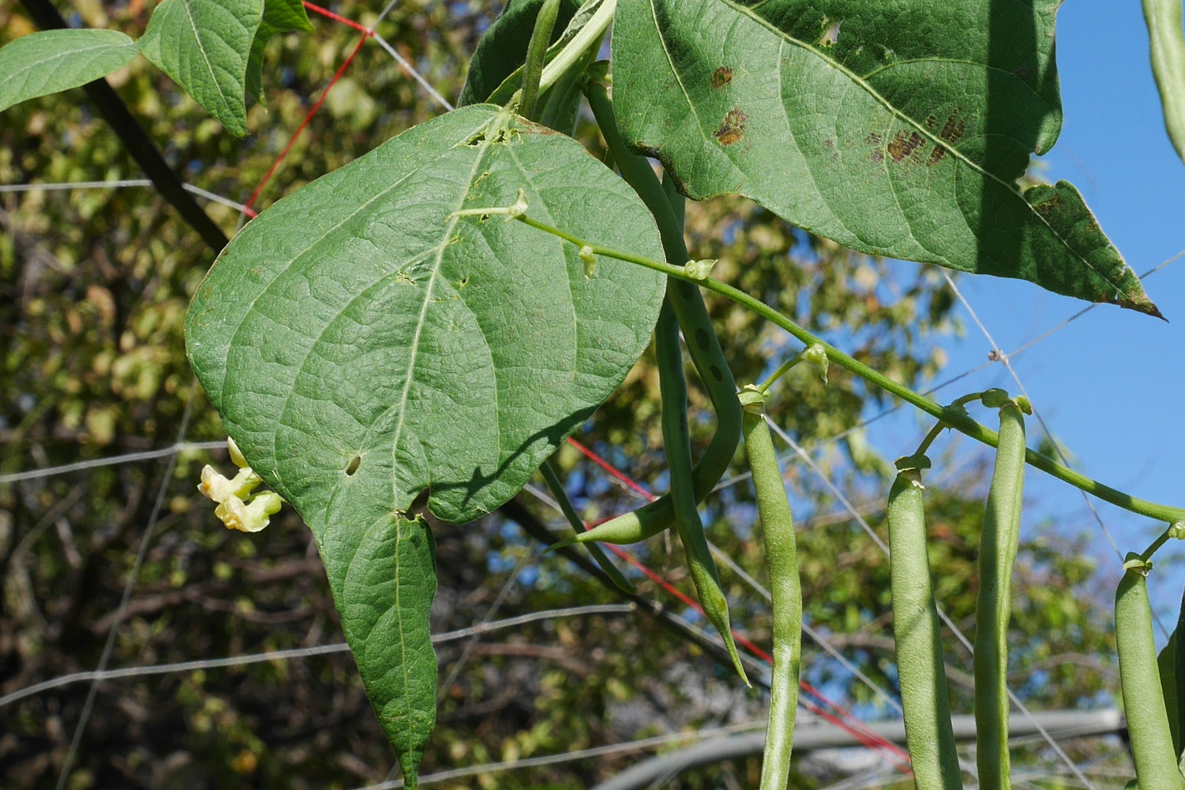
Camera distance of the leaf with holes located at (419, 357) in m? Leave out the unit.
Answer: 0.375
Is it the metal pipe located at (655, 773) or point (520, 412) that's farther from the camera?
Answer: metal pipe located at (655, 773)
How much distance separates the camera from point (628, 2) in m? Leave out the unit.
Answer: 0.431
Please tell me the depth of point (971, 196) as seen from the camera. (Unit: m) Leave out the unit.
Answer: 0.381
